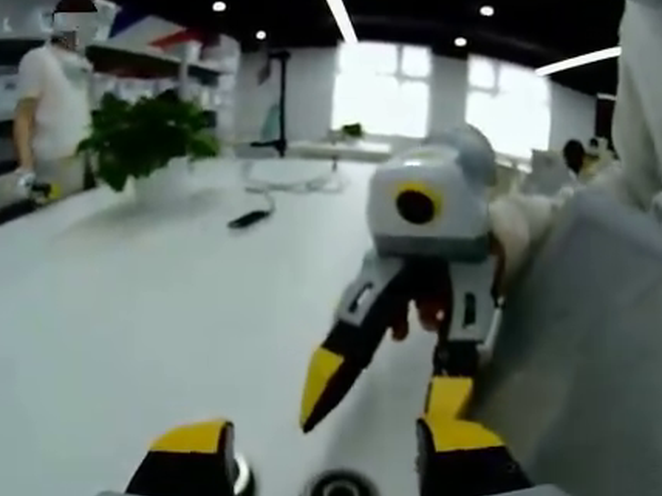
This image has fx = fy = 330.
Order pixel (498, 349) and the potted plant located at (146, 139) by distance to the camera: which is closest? pixel (498, 349)
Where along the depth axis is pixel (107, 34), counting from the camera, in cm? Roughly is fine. 176 cm
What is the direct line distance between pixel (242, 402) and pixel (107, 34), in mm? 2956 mm
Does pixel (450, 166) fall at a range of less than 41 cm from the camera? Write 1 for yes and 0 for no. 1
